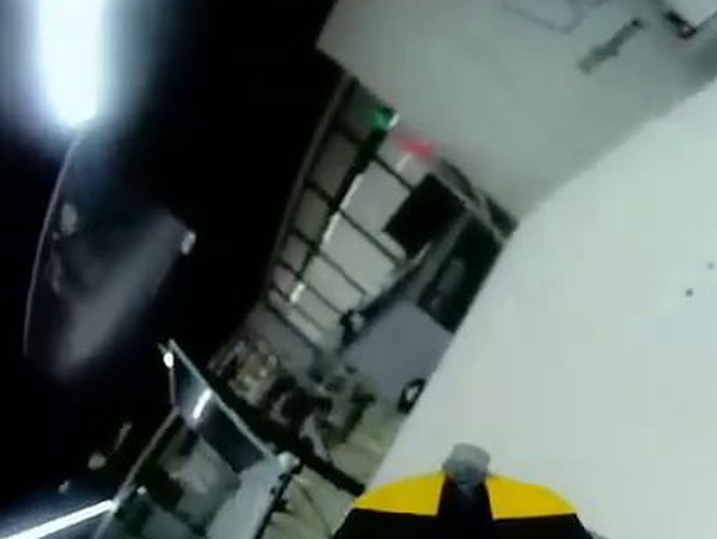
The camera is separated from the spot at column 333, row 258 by 4.96 metres.
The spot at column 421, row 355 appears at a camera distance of 2.44 metres.
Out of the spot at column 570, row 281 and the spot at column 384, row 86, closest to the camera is the spot at column 570, row 281.
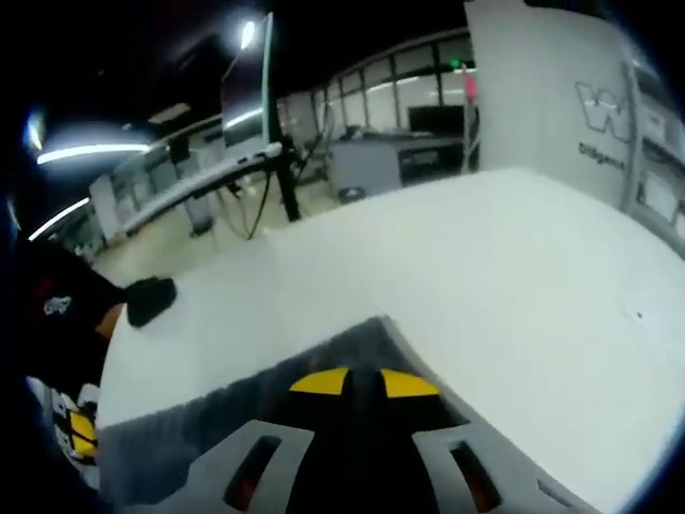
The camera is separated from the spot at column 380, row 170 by 2.02 metres.
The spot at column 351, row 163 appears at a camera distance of 2.29 metres.
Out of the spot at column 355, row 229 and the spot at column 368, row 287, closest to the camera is the spot at column 368, row 287.
